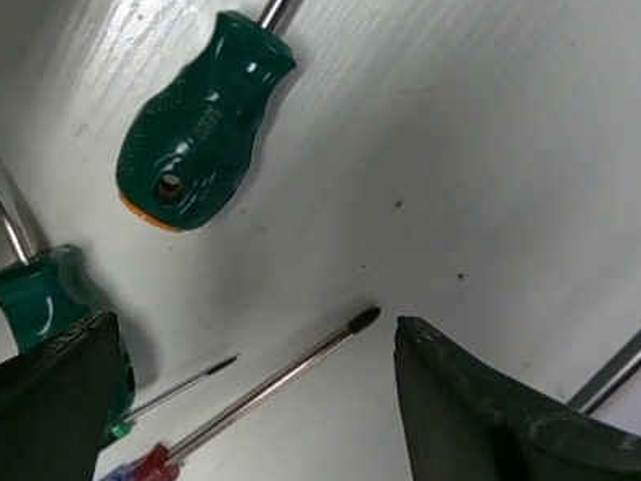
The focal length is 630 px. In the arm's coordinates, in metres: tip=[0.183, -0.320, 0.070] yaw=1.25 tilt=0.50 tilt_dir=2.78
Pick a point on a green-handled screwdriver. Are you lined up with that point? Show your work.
Green-handled screwdriver: at (186, 155)
Spot straight below the gripper: (257, 238)
Gap right in the picture ≈ -0.018 m
Gap up in the picture ≈ 0.035 m
Picture right, in the arm's axes = (cos(yaw), sin(yaw)) = (cos(1.25), sin(1.25)) = (0.315, 0.949)
Picture up, in the arm's axes = (-sin(yaw), cos(yaw)) = (-0.949, 0.315)
Move = gap right × picture right + gap up × picture up = -0.018 × (0.315, 0.949) + 0.035 × (-0.949, 0.315) = (-0.039, -0.006) m
Goal = tip + move = (0.183, -0.320) + (-0.039, -0.006) = (0.144, -0.326) m
Length of the move = √((-0.039)² + (-0.006)²) = 0.039 m
Lined up (within 0.02 m)? 0.039 ≥ 0.02, so no
